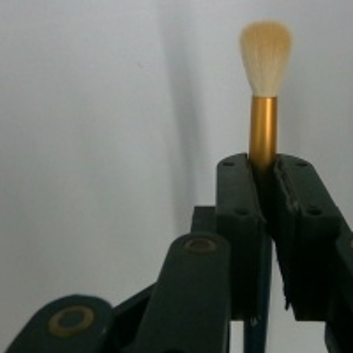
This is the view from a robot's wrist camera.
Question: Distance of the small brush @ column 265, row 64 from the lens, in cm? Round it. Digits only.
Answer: 8

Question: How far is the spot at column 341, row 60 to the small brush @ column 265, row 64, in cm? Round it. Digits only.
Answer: 7

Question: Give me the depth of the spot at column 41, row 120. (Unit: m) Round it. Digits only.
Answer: 0.15

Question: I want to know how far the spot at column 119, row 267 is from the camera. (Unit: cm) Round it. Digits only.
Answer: 16

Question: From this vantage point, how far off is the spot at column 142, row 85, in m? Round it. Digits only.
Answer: 0.14

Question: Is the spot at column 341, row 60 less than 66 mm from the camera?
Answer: No

